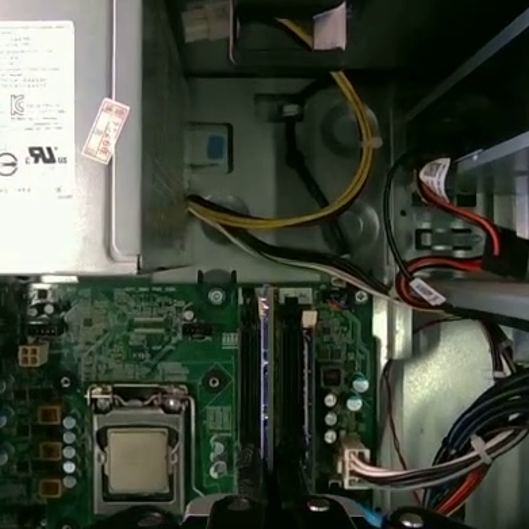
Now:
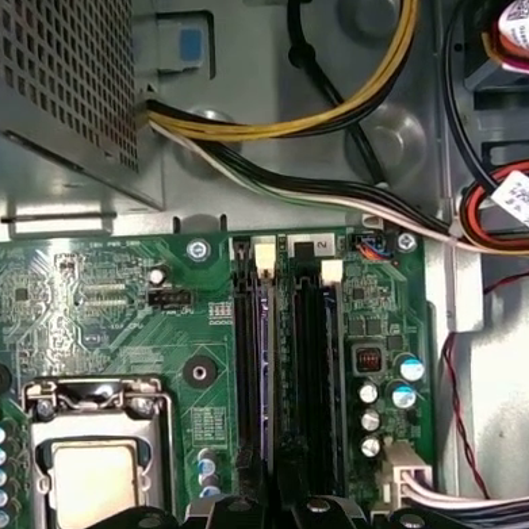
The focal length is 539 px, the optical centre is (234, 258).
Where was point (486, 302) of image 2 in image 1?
[415, 338]
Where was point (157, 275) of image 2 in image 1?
[189, 314]
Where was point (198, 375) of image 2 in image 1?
[212, 384]
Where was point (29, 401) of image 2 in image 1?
[92, 398]
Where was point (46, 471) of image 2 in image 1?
[103, 448]
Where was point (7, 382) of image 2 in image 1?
[75, 384]
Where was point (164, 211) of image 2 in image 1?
[191, 266]
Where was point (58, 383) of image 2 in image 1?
[113, 387]
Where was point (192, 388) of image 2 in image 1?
[208, 393]
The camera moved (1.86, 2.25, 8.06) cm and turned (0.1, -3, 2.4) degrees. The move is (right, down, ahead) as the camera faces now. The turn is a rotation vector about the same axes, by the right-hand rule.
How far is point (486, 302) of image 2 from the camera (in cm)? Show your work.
Match in image 1: (415, 338)
Lens distortion: small
Corrected for the turn = (415, 338) rotated by (-0.1, 3, -2.4) degrees = (450, 332)
Disparity in x = 450 - 486 = -36 px
Pixels from centre = 450 - 234 = 216 px
Depth = (focal length * move right - pixels from centre * move ahead) / disparity = (539 * 1.86 - 216 * 8.06) / (-36) = (1002.54 - 1740.96) / (-36) = -738.42 / (-36) = 20.5 cm
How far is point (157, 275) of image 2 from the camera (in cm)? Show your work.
Match in image 1: (189, 314)
Lens distortion: small
Corrected for the turn = (189, 314) rotated by (-0.1, 3, -2.4) degrees = (220, 316)
Disparity in x = 220 - 157 = 63 px
Pixels from centre = 220 - 234 = -14 px
Depth = (focal length * move right - pixels from centre * move ahead) / disparity = (539 * 1.86 - (-14) * 8.06) / 63 = (1002.54 - (-112.84)) / 63 = 1115.38 / 63 = 17.7 cm
